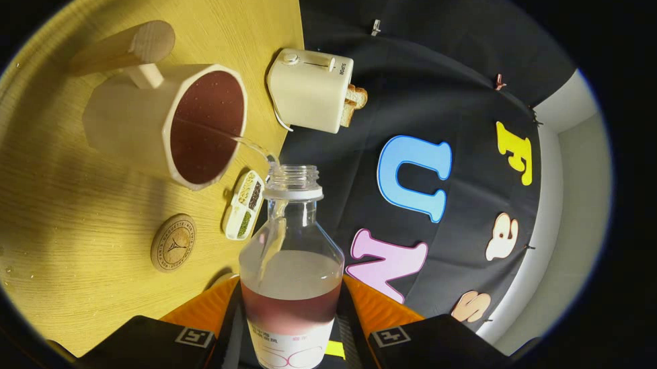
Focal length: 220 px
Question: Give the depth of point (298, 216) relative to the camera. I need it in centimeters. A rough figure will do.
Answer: Point (298, 216) sits about 11 cm away.

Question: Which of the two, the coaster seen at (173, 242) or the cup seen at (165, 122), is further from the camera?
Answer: The coaster, I'd say.

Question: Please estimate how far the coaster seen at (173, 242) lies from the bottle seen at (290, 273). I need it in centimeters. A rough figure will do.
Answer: Looks like 20 cm.

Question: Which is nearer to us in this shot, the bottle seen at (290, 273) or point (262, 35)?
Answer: The bottle seen at (290, 273) is closer to the camera.

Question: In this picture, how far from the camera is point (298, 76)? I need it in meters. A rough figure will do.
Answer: Somewhere near 0.37 m.

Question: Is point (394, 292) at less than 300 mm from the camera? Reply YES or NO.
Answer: NO

